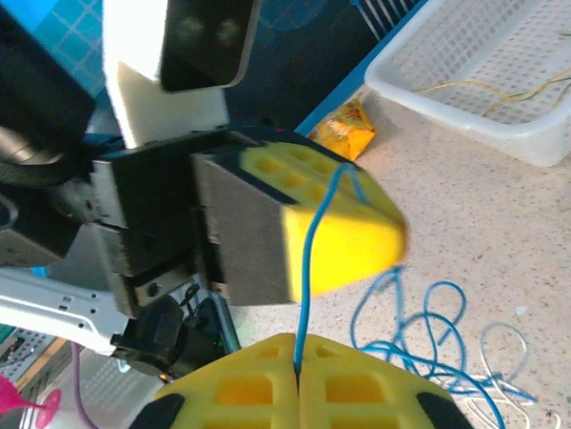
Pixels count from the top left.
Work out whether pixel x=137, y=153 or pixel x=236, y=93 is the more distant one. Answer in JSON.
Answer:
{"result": "pixel x=236, y=93"}
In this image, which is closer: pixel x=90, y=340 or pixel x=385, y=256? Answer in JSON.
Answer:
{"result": "pixel x=385, y=256"}
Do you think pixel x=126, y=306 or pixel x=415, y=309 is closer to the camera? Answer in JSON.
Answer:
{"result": "pixel x=126, y=306"}
